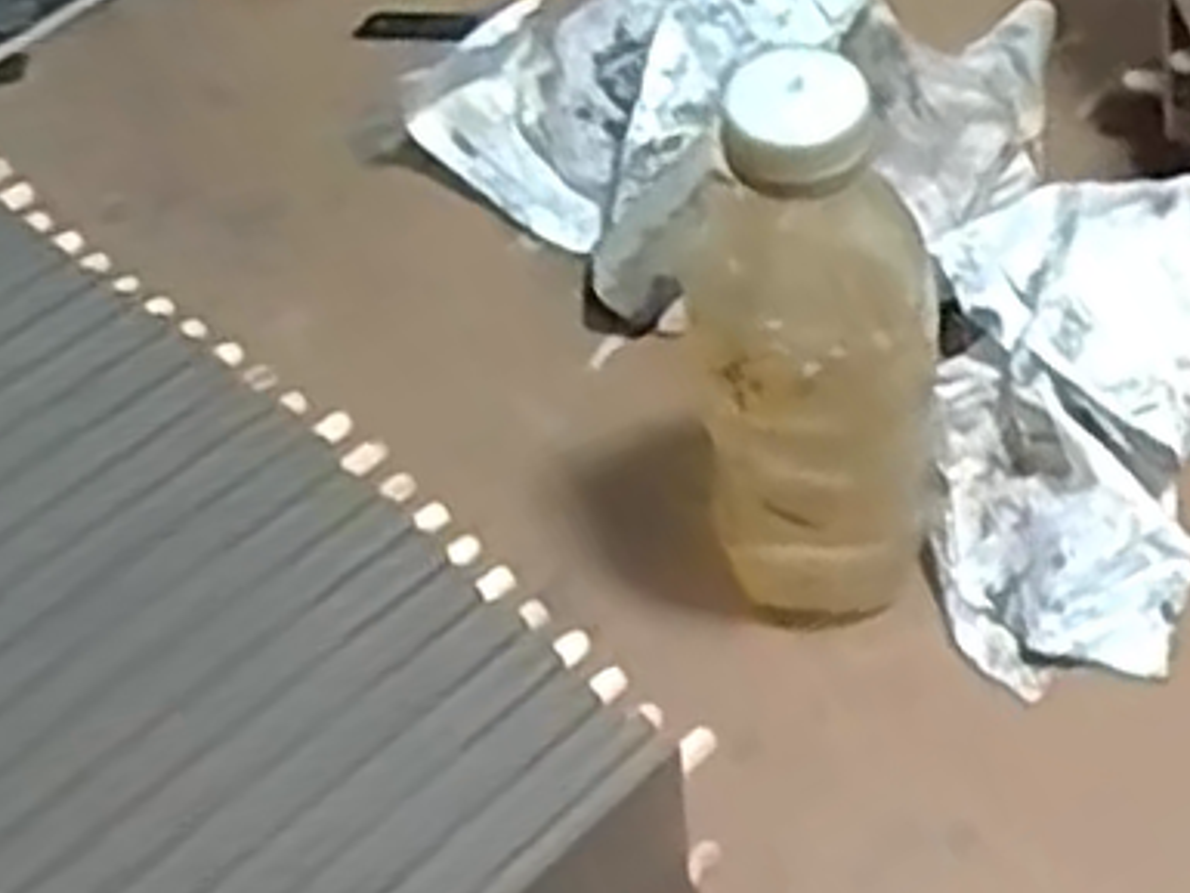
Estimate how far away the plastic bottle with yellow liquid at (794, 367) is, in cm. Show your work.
Opposite edges: (809, 50), (809, 621)
Physical span: about 16.9 cm
Span in pixels = 621 - 50 = 571 px
Focal length: about 1950 px
Depth = focal length * physical span / span in pixels = 1950 * 16.9 / 571 = 57.7 cm
